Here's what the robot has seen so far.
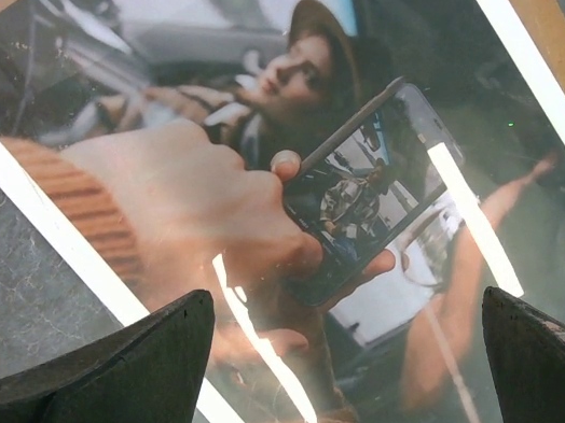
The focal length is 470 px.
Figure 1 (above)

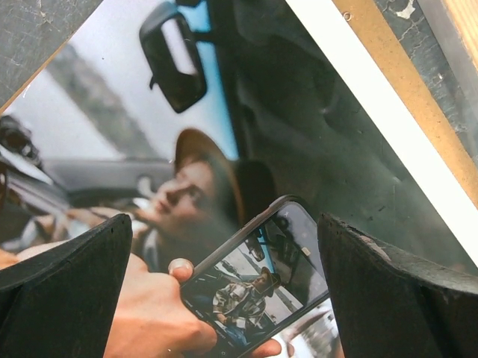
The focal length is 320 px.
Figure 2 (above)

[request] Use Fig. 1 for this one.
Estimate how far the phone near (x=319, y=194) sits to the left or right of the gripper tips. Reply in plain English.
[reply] The left/right gap between the gripper fingers and the phone near (x=319, y=194) measures 0.016 metres left.
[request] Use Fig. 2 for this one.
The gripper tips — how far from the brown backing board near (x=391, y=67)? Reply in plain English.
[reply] From the end effector fingertips to the brown backing board near (x=391, y=67) it is 0.117 metres.
